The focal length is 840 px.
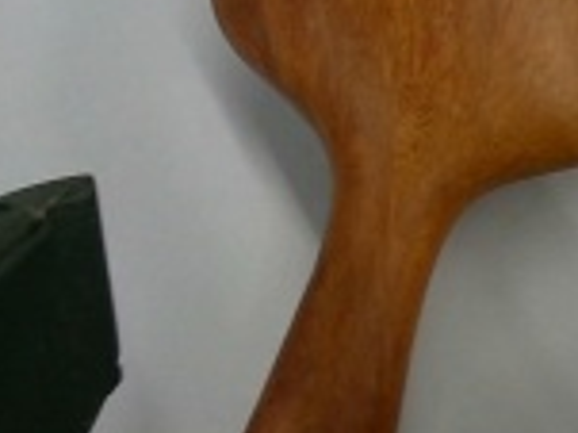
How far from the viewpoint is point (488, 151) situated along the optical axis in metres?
0.121

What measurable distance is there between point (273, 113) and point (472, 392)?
0.065 meters

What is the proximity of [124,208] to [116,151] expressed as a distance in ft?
0.039

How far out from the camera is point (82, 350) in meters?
0.092

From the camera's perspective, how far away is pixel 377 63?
0.124m

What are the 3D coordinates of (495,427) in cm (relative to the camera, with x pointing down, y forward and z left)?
(3.6, 13.8, -3.5)

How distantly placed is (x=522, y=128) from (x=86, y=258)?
0.065 m

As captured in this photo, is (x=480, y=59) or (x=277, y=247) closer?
(x=480, y=59)

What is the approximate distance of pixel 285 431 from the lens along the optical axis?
12.2 centimetres

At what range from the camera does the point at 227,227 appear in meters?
0.158

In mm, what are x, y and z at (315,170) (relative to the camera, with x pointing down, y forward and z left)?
(-9, 159, -6)

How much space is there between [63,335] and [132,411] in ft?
0.214

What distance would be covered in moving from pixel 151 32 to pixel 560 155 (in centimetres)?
9.0

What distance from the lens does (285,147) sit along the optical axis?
0.161 m

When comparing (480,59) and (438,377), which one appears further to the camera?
(438,377)

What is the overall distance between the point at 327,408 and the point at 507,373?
0.123ft

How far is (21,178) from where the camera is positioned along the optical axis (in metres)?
0.168

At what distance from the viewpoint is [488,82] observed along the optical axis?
12.0cm

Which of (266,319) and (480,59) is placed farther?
(266,319)

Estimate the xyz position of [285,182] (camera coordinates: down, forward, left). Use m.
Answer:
(-0.006, 0.159, 0.000)

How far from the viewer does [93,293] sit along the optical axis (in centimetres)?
9.5
